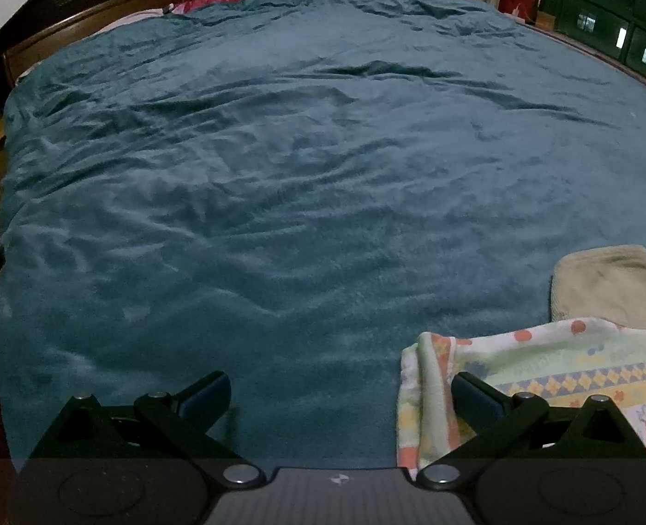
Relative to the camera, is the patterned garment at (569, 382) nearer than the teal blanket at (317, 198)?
yes

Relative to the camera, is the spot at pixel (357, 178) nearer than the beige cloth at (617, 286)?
no

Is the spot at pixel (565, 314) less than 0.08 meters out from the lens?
no

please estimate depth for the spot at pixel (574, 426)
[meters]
0.062 meters

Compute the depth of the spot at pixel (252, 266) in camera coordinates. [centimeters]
23.2 centimeters

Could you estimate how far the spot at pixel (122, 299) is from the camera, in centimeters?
21.7 centimeters

